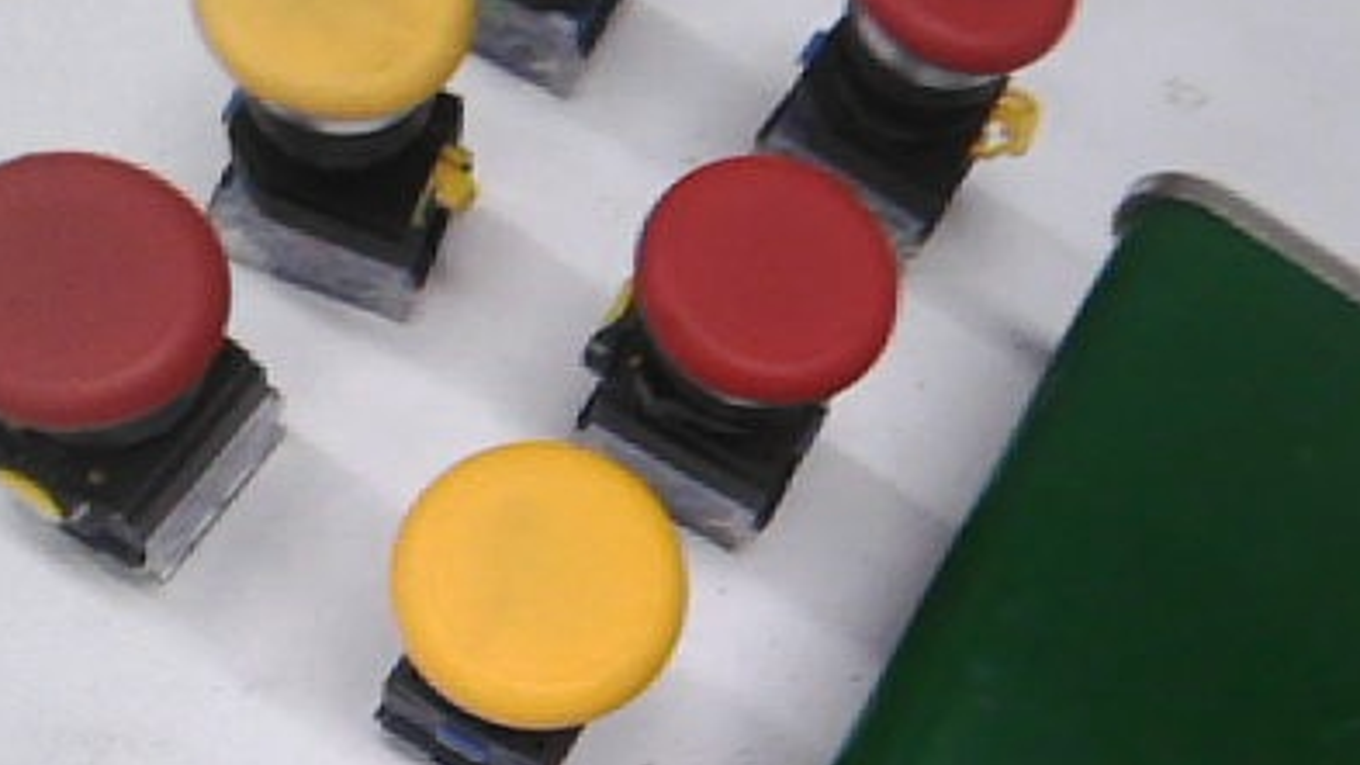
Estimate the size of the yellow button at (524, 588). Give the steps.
Physical size: about 3.6 cm
Edges: (400, 613), (682, 557)
Size in pixels = sqrt((682 - 400)^2 + (613 - 557)^2) = 288 px
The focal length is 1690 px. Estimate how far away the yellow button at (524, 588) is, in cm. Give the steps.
Depth = focal length * physical size / size in pixels = 1690 * 3.6 / 288 = 21.1 cm
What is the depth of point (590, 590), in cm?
21.7
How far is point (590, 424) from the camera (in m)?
0.28
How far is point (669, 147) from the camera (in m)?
0.32
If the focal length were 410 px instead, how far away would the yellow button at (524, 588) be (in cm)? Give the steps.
Depth = focal length * physical size / size in pixels = 410 * 3.6 / 288 = 5.1 cm
